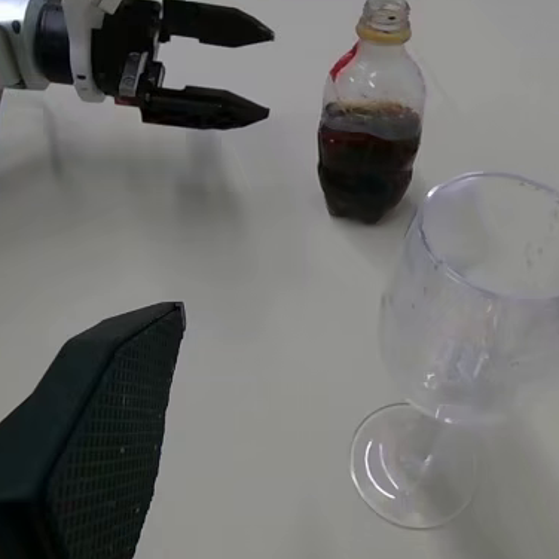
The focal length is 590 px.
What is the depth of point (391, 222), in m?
0.430
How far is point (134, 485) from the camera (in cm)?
7.8
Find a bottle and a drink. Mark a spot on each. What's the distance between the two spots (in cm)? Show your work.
Bottle: pixel (373, 100), depth: about 35.7 cm
Drink: pixel (369, 140), depth: about 37.0 cm
Offset across the image: about 2.2 cm
Depth offset = 37.0 - 35.7 = 1.3 cm
Straight-line distance = sqrt(offset across the image^2 + depth offset^2) = sqrt(2.2^2 + 1.3^2) = 2.6 cm
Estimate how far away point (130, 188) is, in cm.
43.8
